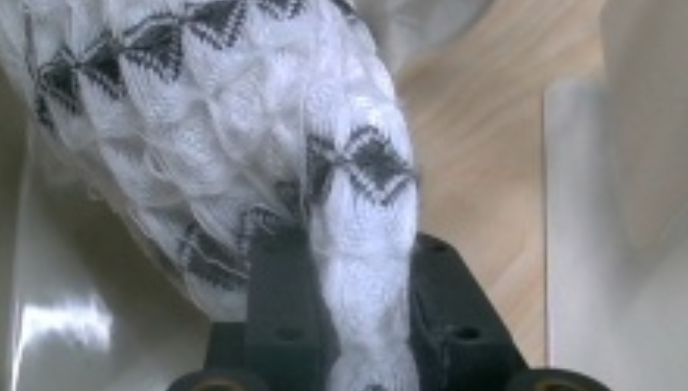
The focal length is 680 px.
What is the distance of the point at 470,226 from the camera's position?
0.174 meters

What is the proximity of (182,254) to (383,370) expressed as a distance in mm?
44

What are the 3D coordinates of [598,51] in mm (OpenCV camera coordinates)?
(76, -43, 216)

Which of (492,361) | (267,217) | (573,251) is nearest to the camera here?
(492,361)

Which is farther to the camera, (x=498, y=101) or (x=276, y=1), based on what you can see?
(x=498, y=101)

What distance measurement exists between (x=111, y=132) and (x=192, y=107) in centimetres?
1.6

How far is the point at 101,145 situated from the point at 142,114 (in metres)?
0.012

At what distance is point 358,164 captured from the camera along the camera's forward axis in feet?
0.306

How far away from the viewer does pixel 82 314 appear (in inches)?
5.66

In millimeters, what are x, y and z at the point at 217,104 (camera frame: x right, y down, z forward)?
(-18, -13, 96)

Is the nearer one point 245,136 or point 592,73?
point 245,136

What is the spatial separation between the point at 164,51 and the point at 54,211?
78 mm

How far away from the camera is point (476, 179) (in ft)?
0.597

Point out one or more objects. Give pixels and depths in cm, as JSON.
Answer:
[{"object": "sock", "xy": [198, 89], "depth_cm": 9.6}]

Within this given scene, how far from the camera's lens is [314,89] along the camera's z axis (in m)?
0.098

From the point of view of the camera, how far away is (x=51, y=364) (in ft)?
0.449

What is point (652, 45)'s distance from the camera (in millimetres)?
161

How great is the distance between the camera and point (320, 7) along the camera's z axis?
0.100 m
